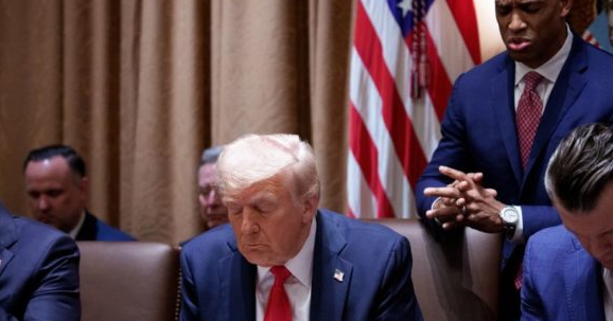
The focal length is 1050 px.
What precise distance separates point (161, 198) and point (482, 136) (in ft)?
7.53

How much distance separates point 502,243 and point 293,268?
708 millimetres

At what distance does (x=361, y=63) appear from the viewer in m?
4.46

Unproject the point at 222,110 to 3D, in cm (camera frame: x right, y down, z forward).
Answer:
(-40, -24, 498)

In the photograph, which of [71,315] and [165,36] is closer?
[71,315]

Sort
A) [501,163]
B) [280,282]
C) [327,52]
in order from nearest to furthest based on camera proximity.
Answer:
1. [280,282]
2. [501,163]
3. [327,52]

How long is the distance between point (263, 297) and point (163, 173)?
251cm

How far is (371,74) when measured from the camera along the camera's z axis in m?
4.45

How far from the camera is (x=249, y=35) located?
16.2 feet

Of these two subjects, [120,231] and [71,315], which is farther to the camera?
[120,231]

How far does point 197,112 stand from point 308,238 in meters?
2.40

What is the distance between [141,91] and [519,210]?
2611mm

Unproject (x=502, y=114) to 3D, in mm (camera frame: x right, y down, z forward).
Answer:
(609, -142, 3268)

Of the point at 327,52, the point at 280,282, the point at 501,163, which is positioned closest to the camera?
the point at 280,282

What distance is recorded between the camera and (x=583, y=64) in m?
3.22

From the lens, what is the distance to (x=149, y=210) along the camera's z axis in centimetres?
521

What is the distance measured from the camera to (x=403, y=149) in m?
4.40

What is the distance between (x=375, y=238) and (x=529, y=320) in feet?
1.49

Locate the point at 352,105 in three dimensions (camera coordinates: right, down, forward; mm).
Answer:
(195, -234, 4441)

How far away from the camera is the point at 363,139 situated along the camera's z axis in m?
4.41

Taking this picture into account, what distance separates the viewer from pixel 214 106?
16.6ft

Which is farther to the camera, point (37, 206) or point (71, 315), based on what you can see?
point (37, 206)

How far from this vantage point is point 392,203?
4340 mm
